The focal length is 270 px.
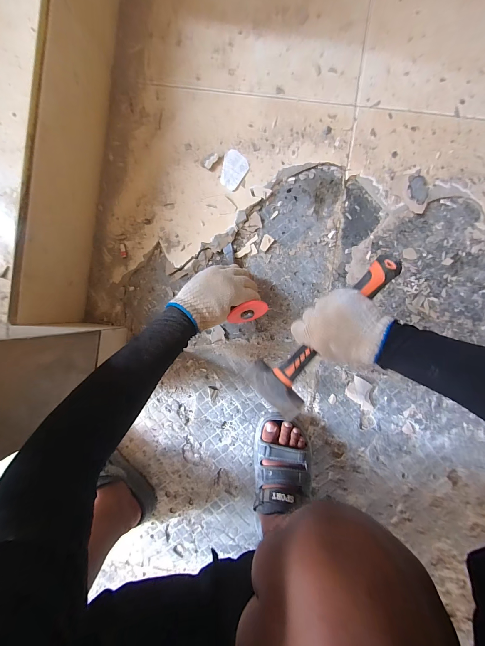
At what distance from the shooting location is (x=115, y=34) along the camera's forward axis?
1.740ft

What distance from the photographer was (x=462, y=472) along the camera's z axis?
549 millimetres

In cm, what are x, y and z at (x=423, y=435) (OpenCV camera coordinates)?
(37.0, 23.0, 55.3)

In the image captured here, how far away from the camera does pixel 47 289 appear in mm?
448

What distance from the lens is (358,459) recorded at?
1.828ft

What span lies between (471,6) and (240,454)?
996 mm

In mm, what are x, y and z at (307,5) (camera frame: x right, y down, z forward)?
(129, -634, 539)

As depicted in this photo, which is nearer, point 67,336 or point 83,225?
point 67,336

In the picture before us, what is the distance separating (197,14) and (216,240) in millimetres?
461

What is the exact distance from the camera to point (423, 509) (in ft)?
1.808

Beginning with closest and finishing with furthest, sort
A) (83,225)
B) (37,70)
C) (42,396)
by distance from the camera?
(42,396) → (37,70) → (83,225)

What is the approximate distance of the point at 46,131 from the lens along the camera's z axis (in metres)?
0.406

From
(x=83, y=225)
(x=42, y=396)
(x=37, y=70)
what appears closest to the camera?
(x=42, y=396)

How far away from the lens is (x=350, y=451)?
55.8 cm

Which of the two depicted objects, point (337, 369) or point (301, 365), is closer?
point (301, 365)

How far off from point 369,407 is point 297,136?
56.7 centimetres

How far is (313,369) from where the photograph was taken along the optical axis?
55.7 centimetres

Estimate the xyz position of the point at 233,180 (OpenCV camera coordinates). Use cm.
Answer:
(-1.9, -28.6, 54.1)

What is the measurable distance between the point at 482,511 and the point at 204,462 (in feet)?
1.895

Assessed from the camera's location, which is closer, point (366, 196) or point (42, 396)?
point (42, 396)

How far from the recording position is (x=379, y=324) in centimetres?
36.4

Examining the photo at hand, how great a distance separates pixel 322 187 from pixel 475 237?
0.318 metres

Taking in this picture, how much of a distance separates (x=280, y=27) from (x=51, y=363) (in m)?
0.746
